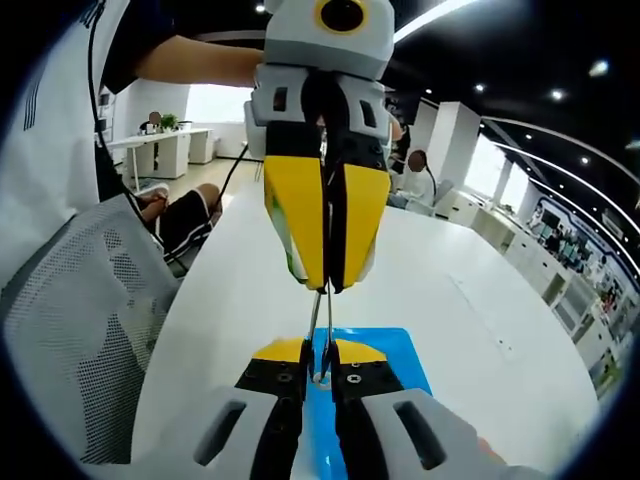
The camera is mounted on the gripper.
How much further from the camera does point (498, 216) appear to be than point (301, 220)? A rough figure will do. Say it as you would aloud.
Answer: Two hundred twenty-nine centimetres
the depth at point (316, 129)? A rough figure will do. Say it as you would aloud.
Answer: Eight centimetres
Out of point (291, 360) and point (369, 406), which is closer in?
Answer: Point (369, 406)
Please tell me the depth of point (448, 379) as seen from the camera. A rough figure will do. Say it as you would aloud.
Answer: Twenty-two centimetres
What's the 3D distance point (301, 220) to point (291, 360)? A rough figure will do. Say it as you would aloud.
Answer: Six centimetres
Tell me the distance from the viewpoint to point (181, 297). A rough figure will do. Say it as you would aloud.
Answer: Twenty-five centimetres
